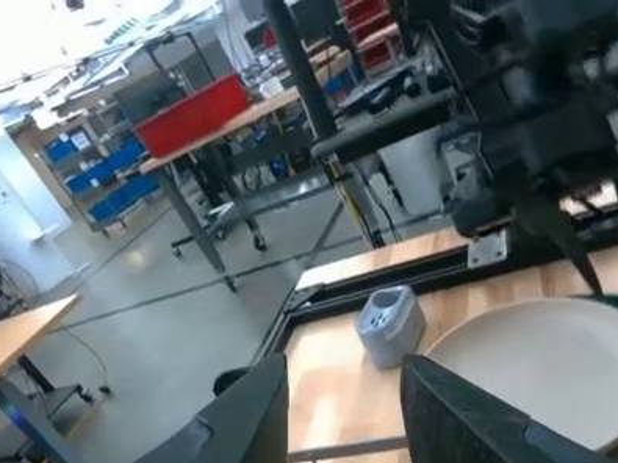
[request] fingertips to the white plate at column 557, row 354 under 50 cm? (yes/no)
[reply] Yes.
